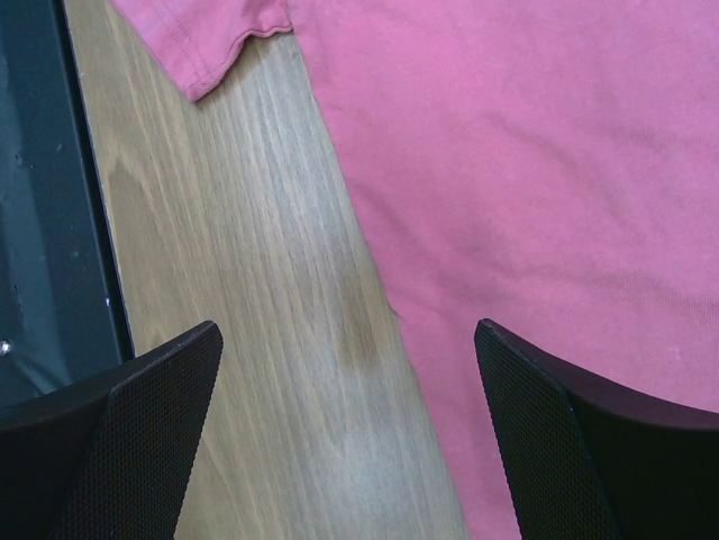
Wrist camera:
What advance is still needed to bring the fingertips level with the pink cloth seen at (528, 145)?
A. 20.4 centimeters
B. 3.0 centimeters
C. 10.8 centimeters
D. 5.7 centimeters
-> C
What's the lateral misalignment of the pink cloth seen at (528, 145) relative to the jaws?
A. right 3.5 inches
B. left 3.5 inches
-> A
